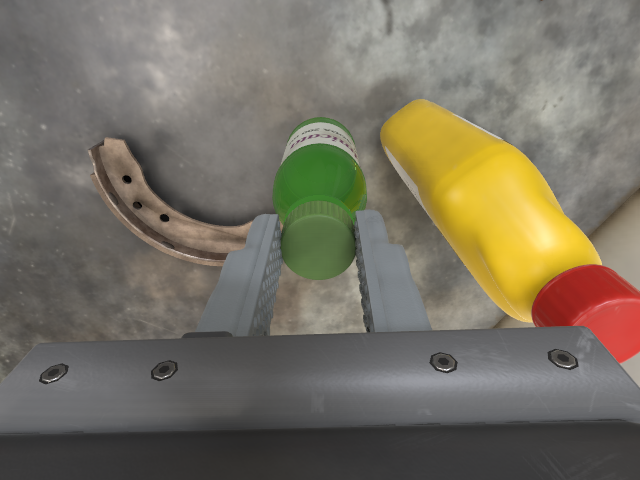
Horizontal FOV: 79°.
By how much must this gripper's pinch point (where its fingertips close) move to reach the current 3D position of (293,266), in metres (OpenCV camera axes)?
(-0.010, 0.014, -0.003)

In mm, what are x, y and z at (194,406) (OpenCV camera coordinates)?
(-21, 27, 64)

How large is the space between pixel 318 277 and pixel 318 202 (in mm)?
31

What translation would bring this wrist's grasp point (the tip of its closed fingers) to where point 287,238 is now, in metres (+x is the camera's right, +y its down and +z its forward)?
(-0.012, 0.002, -0.009)

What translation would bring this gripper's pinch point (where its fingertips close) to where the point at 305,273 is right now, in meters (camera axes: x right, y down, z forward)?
(-0.005, 0.017, -0.001)

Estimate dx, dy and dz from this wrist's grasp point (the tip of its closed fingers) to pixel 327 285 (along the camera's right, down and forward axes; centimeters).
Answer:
(0.9, 5.1, 24.5)

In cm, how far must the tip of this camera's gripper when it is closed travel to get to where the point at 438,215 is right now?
7.7

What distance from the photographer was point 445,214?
0.199 m

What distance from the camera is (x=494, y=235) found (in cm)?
18.3

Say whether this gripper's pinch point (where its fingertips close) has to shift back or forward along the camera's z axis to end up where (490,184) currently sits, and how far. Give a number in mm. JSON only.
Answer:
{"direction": "forward", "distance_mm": 22}

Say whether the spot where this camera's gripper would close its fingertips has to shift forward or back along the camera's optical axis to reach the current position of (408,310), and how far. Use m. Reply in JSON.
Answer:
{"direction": "back", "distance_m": 0.063}

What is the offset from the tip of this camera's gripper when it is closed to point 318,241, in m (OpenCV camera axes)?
(0.000, 0.004, -0.009)

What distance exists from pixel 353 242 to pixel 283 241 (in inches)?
1.10

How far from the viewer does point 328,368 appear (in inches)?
2.73

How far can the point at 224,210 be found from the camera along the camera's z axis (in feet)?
1.185

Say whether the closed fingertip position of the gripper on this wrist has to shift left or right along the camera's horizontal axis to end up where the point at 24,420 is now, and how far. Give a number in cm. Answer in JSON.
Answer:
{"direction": "left", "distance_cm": 4.7}

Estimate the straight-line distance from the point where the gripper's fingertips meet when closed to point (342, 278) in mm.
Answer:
247

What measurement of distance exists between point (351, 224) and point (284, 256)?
31 millimetres

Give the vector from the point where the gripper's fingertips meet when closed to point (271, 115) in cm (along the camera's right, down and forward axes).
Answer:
(-4.0, -10.0, 15.9)

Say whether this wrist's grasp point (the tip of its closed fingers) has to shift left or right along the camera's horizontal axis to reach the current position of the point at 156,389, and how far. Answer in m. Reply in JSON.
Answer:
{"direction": "left", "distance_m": 0.028}
